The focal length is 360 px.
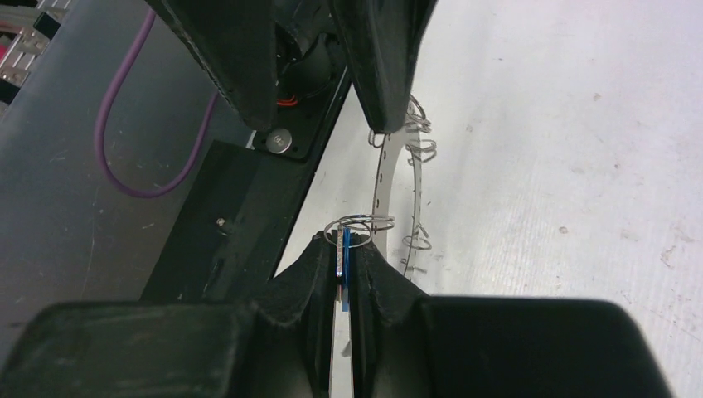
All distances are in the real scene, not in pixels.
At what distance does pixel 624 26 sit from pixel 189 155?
487 millimetres

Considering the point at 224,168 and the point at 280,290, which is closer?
the point at 280,290

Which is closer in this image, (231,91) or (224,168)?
(231,91)

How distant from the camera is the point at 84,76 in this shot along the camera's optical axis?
1.702ft

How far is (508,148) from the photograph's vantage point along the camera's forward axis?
1.128 feet

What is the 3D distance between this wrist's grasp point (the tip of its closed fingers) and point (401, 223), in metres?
0.203

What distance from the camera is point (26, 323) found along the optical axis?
40.6 cm

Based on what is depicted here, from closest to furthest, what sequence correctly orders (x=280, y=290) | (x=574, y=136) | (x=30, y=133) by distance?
1. (x=280, y=290)
2. (x=574, y=136)
3. (x=30, y=133)

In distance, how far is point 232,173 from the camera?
0.404m

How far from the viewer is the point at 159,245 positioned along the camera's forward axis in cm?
39.8

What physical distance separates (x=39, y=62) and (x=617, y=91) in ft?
2.542

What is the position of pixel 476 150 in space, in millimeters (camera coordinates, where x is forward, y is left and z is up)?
(351, -124, 47)

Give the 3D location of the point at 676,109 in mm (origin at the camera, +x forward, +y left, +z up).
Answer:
(320, -295, 80)

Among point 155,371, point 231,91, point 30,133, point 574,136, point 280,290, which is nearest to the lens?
point 155,371

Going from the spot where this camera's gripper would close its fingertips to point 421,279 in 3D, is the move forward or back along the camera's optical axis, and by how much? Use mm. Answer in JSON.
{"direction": "forward", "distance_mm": 176}

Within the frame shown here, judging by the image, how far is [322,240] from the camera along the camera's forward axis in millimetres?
128

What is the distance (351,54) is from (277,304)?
2.52 inches

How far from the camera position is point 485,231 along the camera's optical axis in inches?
12.80

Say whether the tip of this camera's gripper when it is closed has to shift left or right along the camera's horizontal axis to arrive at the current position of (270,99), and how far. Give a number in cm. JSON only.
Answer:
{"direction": "left", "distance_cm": 2.7}

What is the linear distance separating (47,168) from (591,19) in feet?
2.231

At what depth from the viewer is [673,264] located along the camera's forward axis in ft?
0.931

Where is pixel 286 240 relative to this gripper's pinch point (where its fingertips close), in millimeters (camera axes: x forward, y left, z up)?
(218, 61, -24)

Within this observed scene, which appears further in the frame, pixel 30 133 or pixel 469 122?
pixel 30 133

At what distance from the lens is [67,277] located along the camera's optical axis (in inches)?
16.29

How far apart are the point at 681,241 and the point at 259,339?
0.373 meters

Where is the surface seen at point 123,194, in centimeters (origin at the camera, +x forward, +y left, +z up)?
(43.3, 27.4, 0.5)

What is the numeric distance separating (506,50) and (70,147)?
1.836ft
